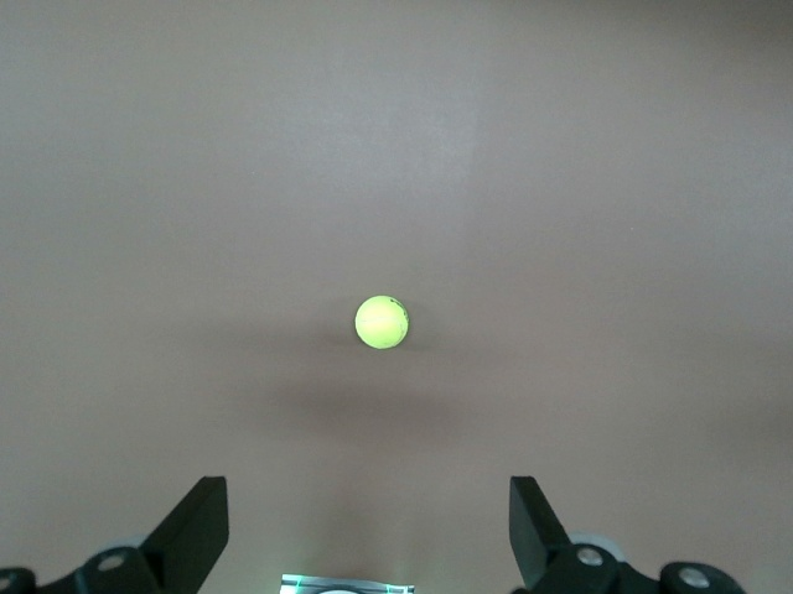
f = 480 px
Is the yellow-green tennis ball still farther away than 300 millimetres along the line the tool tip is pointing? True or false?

true

